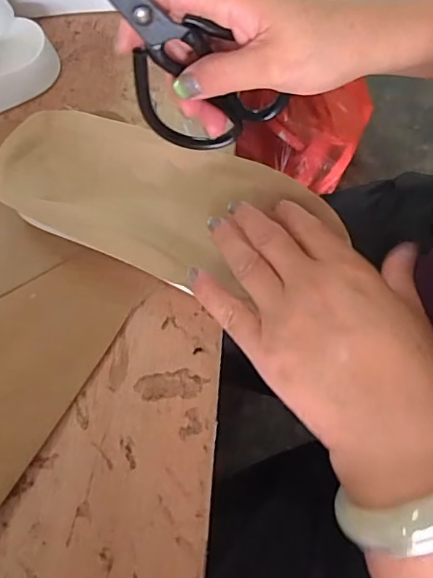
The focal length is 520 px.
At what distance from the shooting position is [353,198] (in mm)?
499

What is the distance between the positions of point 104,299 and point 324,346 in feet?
0.522

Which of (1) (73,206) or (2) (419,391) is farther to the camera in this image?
(1) (73,206)

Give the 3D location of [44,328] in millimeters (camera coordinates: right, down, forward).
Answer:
(-107, 20, 345)

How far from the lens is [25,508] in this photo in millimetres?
319

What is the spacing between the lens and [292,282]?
10.63 inches

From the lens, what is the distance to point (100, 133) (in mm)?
355

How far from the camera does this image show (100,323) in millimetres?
347

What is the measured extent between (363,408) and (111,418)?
0.504 feet

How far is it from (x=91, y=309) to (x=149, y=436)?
3.37 inches

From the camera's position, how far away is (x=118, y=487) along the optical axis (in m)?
0.317

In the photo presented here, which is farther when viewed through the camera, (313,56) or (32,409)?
(32,409)

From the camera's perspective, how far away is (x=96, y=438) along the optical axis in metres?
0.327

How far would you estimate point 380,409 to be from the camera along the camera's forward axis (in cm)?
24.1

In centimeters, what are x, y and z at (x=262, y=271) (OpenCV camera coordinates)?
(2.5, -1.1, 28.3)

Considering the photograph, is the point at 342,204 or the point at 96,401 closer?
the point at 96,401

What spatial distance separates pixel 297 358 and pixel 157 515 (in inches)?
4.77

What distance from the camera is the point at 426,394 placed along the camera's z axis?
0.240 m

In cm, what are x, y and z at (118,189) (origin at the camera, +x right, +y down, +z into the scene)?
(-6.7, -7.0, 34.9)

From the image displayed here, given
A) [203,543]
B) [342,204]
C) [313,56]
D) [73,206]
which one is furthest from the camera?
[342,204]

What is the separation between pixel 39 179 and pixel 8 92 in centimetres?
11.4

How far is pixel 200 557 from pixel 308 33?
271 mm

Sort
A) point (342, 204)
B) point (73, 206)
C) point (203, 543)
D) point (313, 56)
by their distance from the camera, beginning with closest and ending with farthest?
point (313, 56)
point (203, 543)
point (73, 206)
point (342, 204)
